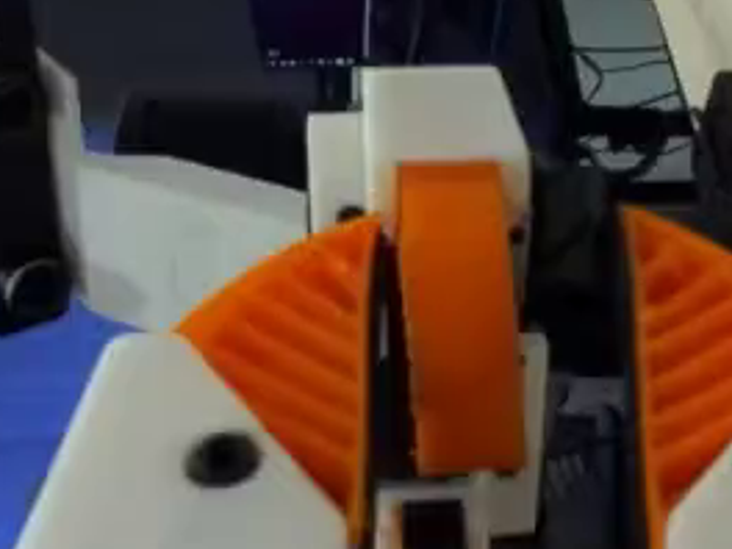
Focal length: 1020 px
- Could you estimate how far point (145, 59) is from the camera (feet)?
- 9.7 ft.
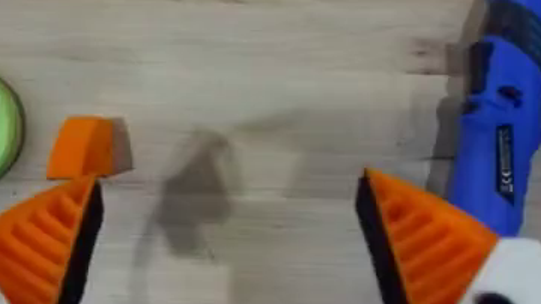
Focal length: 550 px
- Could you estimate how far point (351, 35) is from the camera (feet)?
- 1.3 ft.
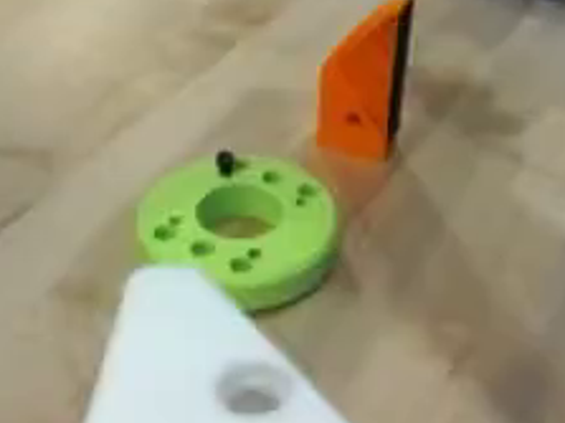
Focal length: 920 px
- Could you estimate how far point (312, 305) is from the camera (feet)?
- 1.3 ft.
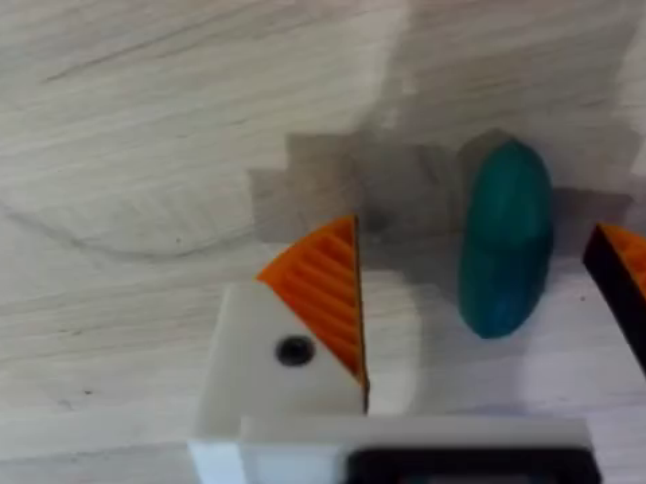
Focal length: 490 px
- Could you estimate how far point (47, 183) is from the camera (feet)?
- 0.6 ft.
